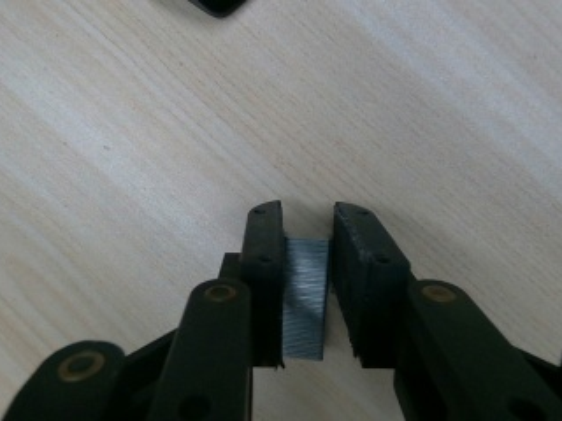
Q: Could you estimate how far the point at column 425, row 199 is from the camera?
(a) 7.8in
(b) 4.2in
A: (b)
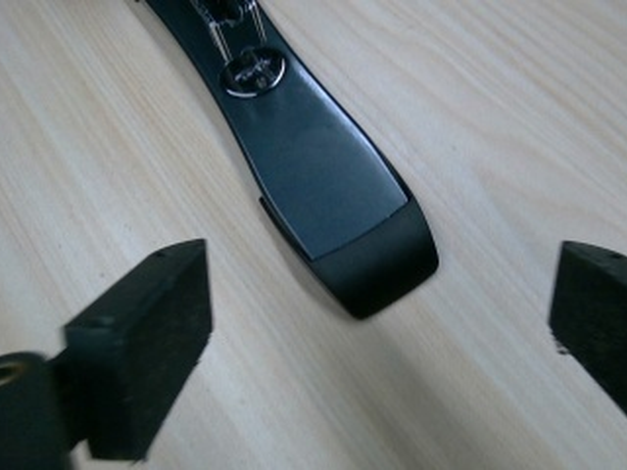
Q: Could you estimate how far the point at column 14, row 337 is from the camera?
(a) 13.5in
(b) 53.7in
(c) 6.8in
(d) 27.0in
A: (c)
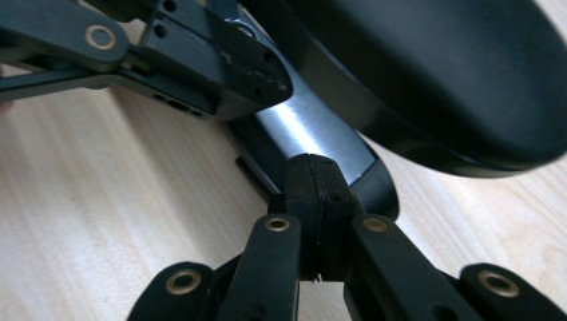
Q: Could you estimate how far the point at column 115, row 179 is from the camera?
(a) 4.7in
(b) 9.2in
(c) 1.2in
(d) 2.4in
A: (a)
